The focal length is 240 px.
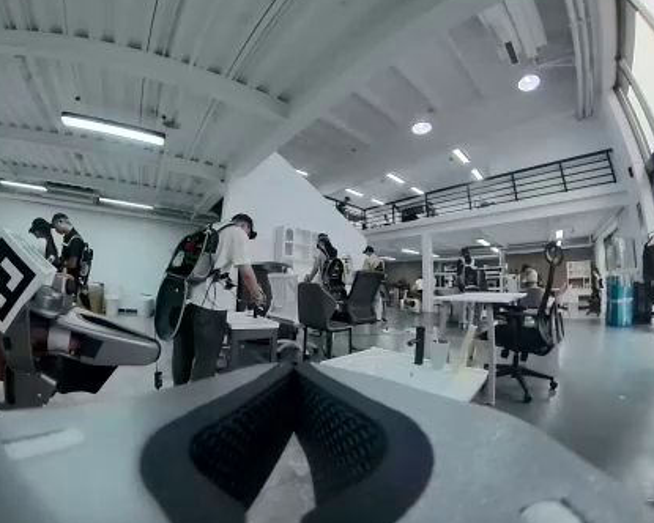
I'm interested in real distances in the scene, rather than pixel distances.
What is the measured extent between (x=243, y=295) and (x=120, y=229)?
419.3cm

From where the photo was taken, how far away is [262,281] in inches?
112.78

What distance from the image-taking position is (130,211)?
4438mm

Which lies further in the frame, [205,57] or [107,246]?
[107,246]

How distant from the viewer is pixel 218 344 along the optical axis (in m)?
1.504

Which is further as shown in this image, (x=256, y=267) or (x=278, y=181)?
(x=278, y=181)

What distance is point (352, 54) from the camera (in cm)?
134.3

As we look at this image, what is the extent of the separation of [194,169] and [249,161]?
1.075 meters

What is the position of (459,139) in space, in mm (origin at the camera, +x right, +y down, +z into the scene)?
(3867, -3401, 6004)

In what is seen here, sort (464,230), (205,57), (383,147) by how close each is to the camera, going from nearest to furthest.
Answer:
(205,57)
(464,230)
(383,147)

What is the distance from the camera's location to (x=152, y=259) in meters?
4.843

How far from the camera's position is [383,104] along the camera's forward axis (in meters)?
5.764

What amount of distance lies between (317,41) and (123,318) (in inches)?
234.07

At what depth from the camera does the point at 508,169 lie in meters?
5.431

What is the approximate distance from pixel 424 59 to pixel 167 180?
237.49 inches

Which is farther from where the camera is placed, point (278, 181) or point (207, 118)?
point (278, 181)

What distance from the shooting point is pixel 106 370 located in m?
0.164

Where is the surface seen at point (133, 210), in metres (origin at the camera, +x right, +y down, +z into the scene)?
(-4.582, -1.194, 4.478)

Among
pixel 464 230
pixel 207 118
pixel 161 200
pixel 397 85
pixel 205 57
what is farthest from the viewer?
pixel 464 230

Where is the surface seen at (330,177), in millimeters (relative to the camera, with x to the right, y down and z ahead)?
(156, -3070, 8385)

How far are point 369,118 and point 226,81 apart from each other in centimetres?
587.1

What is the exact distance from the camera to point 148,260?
15.746 ft

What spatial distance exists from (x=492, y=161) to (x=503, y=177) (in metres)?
0.810
